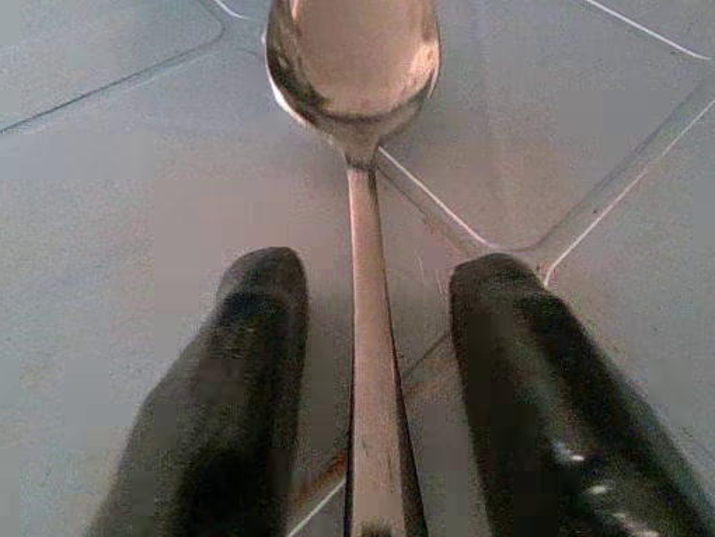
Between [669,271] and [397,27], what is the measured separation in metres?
0.082

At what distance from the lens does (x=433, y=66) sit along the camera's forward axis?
0.138 metres

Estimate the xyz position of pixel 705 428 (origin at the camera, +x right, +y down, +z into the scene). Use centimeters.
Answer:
(5.9, 2.7, 10.0)

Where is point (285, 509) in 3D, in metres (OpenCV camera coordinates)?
(-0.010, 0.033, 0.078)

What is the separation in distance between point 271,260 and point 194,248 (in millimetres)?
18

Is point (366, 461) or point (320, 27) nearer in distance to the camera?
point (366, 461)

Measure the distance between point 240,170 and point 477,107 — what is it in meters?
0.062

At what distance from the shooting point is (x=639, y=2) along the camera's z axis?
0.184 m

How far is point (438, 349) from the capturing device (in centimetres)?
10.7

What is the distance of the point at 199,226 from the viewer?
11.7 centimetres

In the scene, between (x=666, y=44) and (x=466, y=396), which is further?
(x=666, y=44)

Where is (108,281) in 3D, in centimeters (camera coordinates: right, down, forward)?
(-4.9, 0.2, 10.8)

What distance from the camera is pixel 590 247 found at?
12.2cm

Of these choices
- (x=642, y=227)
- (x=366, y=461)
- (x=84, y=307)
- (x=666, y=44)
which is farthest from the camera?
(x=666, y=44)

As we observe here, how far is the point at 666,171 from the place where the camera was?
0.138 meters

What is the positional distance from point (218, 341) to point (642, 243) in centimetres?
9.4

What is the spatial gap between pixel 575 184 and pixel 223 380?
98 millimetres

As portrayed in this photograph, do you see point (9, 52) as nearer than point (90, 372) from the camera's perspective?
No

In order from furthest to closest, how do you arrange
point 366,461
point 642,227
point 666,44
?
point 666,44, point 642,227, point 366,461

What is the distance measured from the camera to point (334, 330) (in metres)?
0.099

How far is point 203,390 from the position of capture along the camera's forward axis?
0.067 m

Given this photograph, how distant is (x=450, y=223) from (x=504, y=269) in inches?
1.01

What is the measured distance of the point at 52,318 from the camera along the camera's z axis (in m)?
0.103
